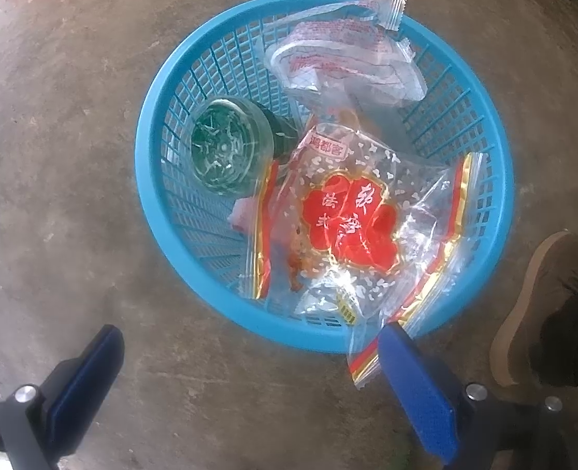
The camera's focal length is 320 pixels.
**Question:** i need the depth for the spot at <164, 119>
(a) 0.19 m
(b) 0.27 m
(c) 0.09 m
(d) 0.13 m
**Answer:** (a)

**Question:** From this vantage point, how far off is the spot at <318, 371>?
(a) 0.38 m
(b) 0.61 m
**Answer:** (a)

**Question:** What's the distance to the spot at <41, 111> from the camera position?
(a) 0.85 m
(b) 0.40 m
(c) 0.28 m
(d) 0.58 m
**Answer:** (b)

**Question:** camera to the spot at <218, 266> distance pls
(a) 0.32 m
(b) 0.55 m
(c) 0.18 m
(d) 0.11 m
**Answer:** (c)

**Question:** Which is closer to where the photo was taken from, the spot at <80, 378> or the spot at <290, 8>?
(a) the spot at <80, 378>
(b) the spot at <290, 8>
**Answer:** (a)

